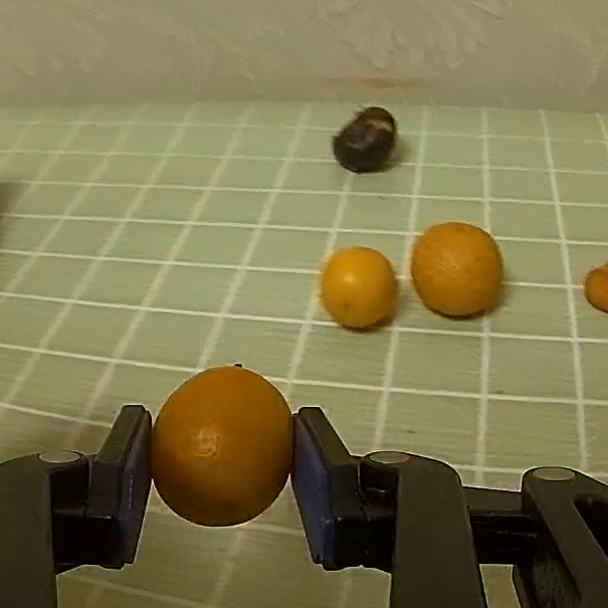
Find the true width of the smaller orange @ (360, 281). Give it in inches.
1.2 in
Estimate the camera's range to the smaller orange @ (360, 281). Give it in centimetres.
29.7 cm
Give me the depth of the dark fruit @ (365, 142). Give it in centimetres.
40.2 cm
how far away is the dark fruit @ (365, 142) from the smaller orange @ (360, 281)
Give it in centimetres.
12.8 cm
